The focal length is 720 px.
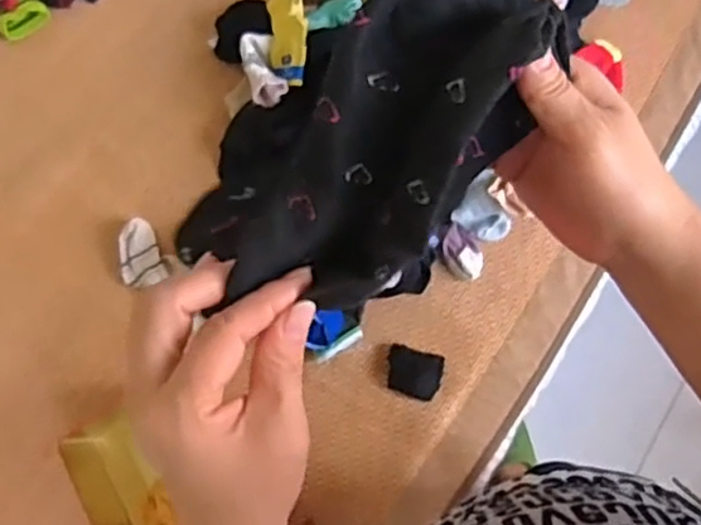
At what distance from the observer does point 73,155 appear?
3.096 feet

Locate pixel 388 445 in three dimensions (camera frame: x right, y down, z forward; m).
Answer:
(0.046, 0.203, 0.844)

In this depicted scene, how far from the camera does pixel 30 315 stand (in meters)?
0.916

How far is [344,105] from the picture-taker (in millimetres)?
307

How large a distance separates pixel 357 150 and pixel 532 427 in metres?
1.145

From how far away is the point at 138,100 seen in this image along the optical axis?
3.093ft

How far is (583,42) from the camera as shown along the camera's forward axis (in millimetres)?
893

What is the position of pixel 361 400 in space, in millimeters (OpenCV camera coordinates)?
(14, 155, 853)

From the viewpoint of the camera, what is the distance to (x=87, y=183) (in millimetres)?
936

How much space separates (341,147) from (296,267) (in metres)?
0.057

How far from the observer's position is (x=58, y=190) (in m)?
0.938

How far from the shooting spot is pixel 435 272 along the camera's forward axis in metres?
0.868

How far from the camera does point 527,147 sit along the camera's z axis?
0.343 metres

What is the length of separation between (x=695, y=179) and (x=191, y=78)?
3.169 ft

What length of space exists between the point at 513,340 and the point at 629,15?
46.1 cm

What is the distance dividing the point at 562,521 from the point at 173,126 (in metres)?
0.704

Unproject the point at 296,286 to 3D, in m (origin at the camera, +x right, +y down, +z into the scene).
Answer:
(-0.023, 0.009, 0.315)
